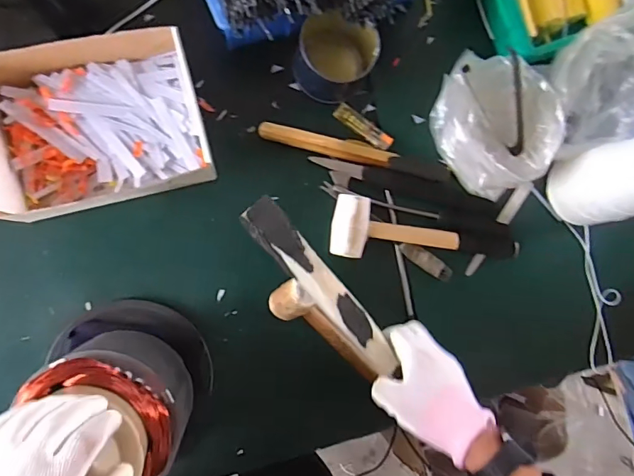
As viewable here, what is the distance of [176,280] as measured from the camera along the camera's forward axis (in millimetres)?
602

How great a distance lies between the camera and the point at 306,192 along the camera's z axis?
61.4 centimetres

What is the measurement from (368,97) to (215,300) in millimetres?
346

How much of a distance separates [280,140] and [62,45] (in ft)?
0.893

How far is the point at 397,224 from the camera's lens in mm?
636

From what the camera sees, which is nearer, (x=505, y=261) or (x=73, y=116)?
(x=73, y=116)

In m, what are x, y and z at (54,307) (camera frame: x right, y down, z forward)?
(-0.334, 0.088, 0.574)

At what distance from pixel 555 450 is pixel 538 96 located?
859 mm

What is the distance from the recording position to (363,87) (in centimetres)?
64.4

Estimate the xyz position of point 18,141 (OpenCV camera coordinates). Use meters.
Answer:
(-0.365, -0.117, 0.556)

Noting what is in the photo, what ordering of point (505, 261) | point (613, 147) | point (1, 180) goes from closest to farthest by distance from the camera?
1. point (1, 180)
2. point (613, 147)
3. point (505, 261)

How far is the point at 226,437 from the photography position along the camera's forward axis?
595mm

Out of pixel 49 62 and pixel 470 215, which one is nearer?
pixel 49 62

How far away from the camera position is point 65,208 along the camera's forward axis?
55.1cm

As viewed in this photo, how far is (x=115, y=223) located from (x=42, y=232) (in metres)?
0.087

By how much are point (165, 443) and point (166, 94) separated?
0.403 m

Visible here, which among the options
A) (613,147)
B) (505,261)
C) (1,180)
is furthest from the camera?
(505,261)

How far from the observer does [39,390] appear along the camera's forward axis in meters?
0.408

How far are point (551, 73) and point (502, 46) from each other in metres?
0.085

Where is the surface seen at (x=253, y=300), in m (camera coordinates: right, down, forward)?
(-0.088, 0.088, 0.632)

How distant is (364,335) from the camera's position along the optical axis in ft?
1.531

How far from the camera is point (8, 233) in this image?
0.565 metres

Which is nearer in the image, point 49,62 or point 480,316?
point 49,62
